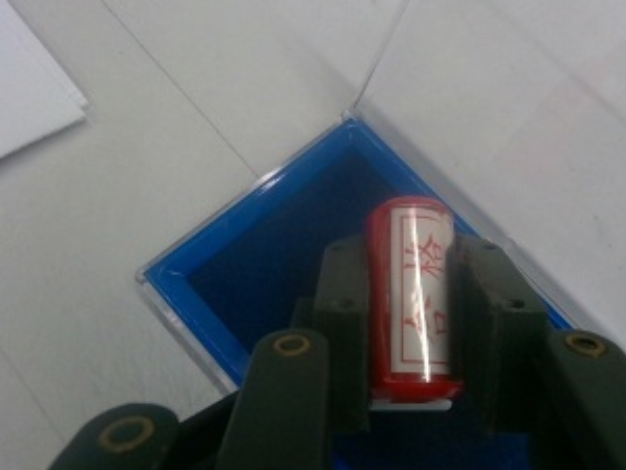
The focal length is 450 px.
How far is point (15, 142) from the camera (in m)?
0.147
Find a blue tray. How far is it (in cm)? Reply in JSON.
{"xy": [231, 279], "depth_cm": 12.9}
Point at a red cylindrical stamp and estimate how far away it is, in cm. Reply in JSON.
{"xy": [410, 223], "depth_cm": 10.1}
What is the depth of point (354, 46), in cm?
17.9
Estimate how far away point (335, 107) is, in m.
0.169
